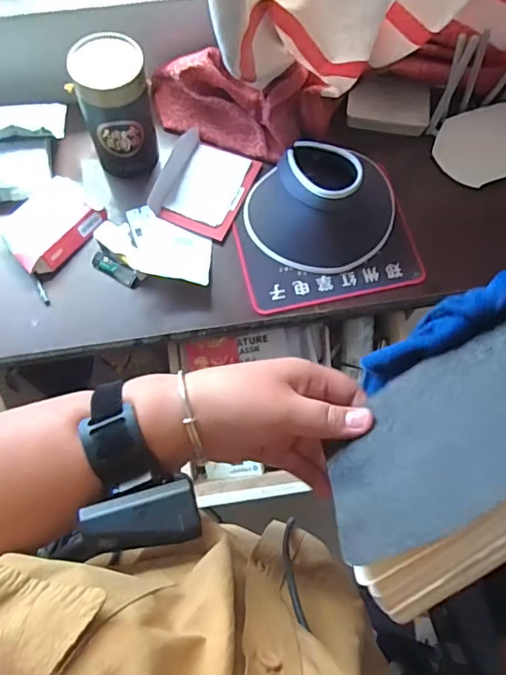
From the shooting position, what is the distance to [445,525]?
23.5 cm

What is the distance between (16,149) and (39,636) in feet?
2.86

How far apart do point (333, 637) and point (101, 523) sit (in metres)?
0.16

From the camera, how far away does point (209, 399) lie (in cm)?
32.7

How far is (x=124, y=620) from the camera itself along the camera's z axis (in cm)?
21.5

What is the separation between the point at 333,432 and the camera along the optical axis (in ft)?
1.09

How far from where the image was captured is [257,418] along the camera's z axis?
32.3 centimetres

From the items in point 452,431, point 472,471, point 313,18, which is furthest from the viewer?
point 313,18

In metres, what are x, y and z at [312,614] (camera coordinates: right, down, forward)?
(0.039, 0.183, 0.347)

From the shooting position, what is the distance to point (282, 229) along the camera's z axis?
870mm

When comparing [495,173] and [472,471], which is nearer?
[472,471]

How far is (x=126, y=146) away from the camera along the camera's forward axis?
2.766ft

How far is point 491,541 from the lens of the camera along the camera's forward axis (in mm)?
231

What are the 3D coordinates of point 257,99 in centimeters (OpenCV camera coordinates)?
(0.7, -41.1, 90.7)

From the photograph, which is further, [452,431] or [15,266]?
[15,266]

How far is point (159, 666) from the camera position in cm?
19.7

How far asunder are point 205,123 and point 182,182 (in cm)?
11.6

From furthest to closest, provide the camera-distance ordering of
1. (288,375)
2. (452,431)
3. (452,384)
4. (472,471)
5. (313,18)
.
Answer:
(313,18), (288,375), (452,384), (452,431), (472,471)

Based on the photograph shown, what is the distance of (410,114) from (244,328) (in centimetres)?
50.5

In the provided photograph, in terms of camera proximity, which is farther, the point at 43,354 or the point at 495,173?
the point at 495,173

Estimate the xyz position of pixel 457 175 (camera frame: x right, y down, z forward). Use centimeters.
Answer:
(36.4, -28.8, 93.3)

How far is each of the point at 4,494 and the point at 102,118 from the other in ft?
2.19

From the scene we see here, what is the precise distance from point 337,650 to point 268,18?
88.4 cm
